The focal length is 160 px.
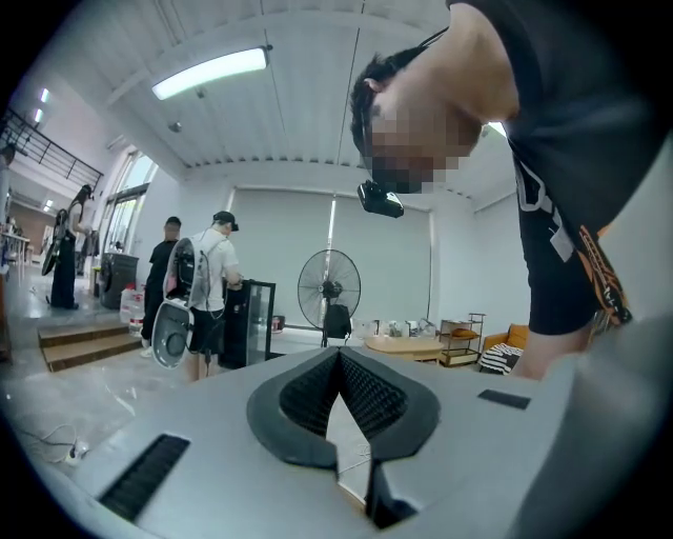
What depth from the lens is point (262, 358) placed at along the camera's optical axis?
1314mm

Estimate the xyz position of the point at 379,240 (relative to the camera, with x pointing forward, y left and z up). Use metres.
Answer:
(2.417, -0.669, 0.433)

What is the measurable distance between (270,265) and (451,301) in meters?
2.873

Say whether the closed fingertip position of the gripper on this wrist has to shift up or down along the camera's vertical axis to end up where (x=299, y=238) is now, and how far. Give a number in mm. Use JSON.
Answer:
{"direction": "up", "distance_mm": 496}

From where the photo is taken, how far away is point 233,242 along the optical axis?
7.253 feet

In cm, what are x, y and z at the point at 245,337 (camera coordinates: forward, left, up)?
(144.4, 95.3, -72.8)

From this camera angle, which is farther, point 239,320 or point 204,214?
point 204,214

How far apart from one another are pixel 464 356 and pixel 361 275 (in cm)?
183.2

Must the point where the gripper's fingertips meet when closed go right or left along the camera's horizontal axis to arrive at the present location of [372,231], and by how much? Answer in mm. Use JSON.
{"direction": "right", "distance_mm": 564}

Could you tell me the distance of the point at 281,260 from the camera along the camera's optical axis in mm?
2251

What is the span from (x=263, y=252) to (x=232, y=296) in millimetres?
880

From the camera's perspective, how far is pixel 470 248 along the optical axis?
2.322m

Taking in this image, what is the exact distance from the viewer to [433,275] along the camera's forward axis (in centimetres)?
237.9

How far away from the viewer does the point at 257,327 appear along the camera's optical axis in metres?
1.435

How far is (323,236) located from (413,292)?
168.1 centimetres

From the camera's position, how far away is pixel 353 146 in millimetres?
1804

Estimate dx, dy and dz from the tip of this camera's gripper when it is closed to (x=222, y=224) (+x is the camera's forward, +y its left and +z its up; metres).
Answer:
(1.002, 0.946, 0.409)

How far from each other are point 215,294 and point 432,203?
10.373 feet

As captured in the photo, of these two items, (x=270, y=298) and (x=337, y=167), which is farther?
(x=337, y=167)

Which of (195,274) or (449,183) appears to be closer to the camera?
(195,274)

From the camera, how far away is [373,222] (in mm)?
2439

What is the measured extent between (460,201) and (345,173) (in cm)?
220.1

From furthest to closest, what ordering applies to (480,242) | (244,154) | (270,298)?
(480,242), (244,154), (270,298)

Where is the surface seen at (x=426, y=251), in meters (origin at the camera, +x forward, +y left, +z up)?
(2.483, -1.536, 0.290)

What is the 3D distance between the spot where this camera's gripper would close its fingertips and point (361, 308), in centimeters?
226.0

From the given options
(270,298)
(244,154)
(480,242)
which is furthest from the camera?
(480,242)

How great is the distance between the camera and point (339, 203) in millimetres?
2423
